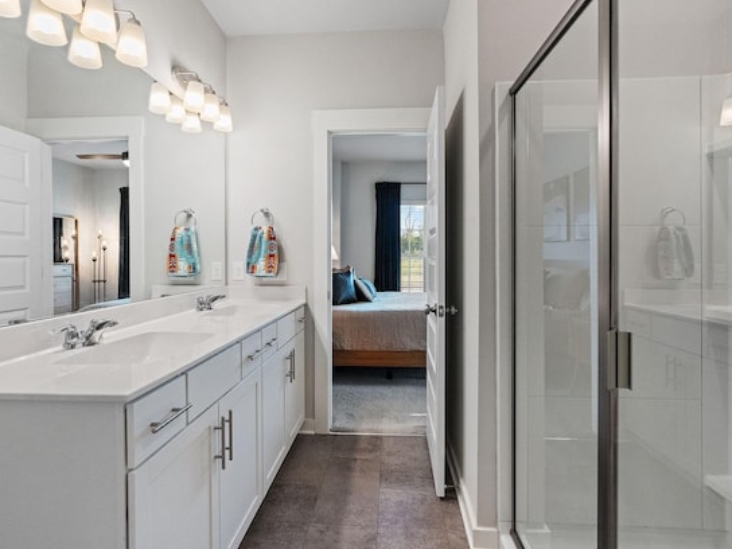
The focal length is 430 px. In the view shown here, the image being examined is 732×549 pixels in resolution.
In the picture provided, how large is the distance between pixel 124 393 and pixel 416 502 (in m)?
1.61

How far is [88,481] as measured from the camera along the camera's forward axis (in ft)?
3.03

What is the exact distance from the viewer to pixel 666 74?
1003 mm

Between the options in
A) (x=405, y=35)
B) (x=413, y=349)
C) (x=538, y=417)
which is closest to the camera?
(x=538, y=417)

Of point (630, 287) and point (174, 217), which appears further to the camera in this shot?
point (174, 217)

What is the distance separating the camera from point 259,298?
9.42 ft

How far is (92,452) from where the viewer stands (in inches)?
36.4

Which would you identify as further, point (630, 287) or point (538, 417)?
point (538, 417)

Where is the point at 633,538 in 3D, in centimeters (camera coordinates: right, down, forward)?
(63, 62, 102)

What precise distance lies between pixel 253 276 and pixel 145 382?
1898 millimetres

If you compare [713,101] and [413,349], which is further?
[413,349]

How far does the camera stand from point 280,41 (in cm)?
286

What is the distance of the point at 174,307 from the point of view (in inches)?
90.4

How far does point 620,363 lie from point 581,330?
0.82 feet

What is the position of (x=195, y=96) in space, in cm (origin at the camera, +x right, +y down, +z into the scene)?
(-95, -99, 241)

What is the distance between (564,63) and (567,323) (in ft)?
2.54

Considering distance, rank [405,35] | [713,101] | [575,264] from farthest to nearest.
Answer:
[405,35]
[575,264]
[713,101]

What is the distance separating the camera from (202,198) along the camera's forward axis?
2.63m

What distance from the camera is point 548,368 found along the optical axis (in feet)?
4.75

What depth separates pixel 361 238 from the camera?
6.76 metres

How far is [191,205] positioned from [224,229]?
1.15ft

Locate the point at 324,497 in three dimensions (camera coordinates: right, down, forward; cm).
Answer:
(-20, 108, 209)

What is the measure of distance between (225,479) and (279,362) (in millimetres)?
777
